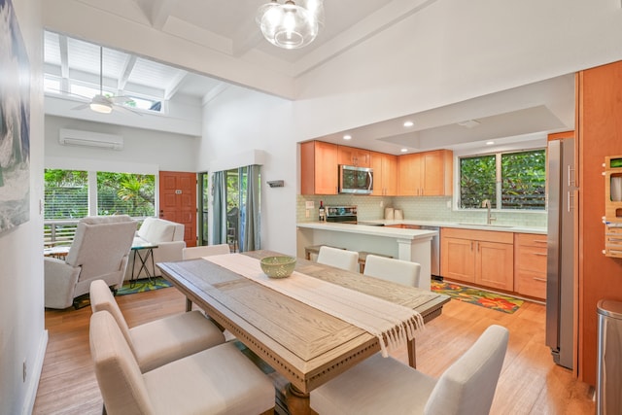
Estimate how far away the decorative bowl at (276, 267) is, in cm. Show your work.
Edge pixels: (260, 265), (295, 265)
Actual size ≈ 23.1 cm
Size in pixels = 295 - 260 = 35 px
Focal length ≈ 280 px
Distance = focal length * actual size / size in pixels = 280 * 23.1 / 35 = 184.8 cm
